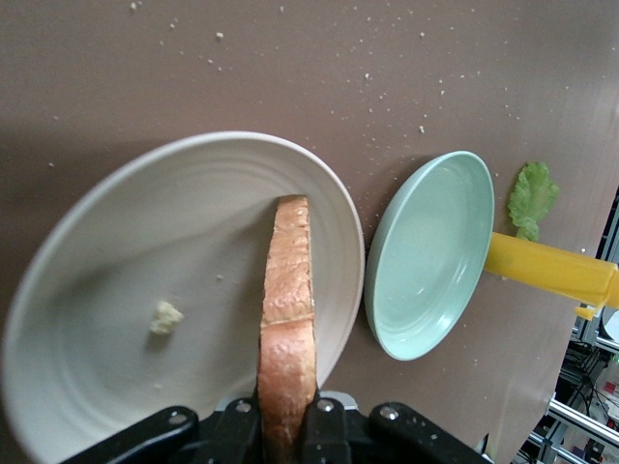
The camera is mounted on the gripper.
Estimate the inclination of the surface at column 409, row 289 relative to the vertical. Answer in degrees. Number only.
87
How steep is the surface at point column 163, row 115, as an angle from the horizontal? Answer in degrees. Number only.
0
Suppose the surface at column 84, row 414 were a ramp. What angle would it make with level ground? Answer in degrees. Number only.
15
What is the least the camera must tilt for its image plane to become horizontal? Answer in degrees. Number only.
45
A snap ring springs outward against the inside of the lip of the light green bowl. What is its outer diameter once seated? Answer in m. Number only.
0.19
